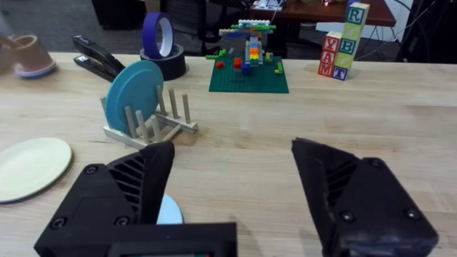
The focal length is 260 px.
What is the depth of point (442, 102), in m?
0.496
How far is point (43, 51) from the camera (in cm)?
56.7
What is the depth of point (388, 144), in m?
0.407
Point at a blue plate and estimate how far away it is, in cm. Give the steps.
Location: (132, 89)
Edges: (117, 129), (151, 61)
Size in the image = sqrt((151 - 117)**2 + (129 - 61)**2) = 76 px
Actual size ~ 11.0 cm
Distance from the camera = focal length * actual size / size in the image = 260 * 11.0 / 76 = 37.6 cm
